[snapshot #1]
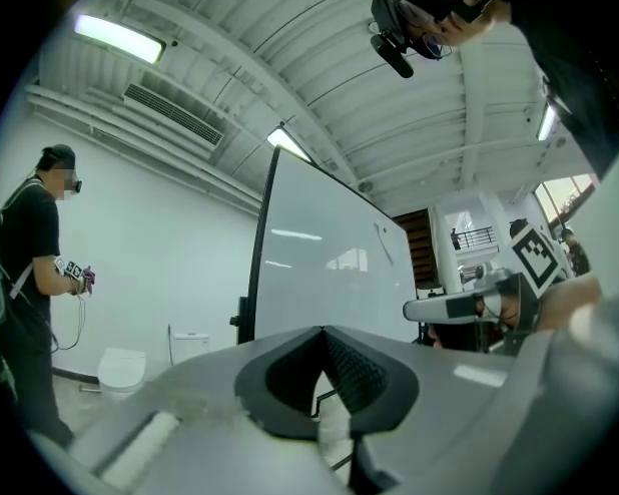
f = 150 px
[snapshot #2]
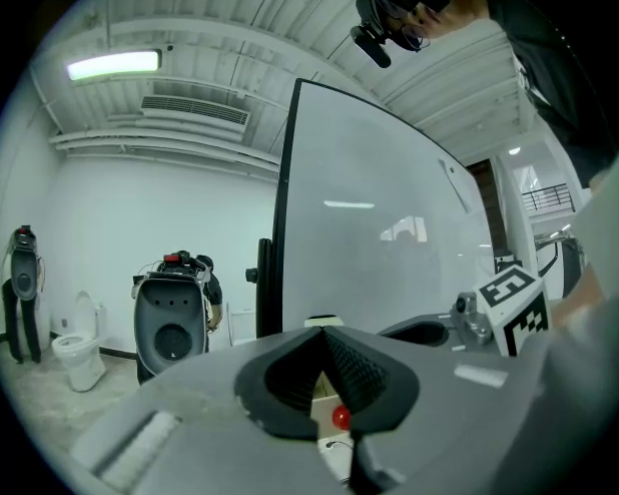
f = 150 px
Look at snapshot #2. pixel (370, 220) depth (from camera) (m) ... 0.31
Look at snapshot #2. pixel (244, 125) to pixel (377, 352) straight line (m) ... 2.02
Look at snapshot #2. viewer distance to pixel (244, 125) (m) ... 1.31
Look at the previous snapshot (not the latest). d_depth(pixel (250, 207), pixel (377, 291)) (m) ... 1.62
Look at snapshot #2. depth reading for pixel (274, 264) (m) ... 0.23
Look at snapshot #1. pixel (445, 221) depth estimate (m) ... 2.06
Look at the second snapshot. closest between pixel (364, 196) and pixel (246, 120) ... pixel (364, 196)
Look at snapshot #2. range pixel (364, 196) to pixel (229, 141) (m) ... 2.04
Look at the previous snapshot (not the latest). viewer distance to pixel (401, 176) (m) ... 1.93
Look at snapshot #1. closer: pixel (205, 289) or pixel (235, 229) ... pixel (205, 289)
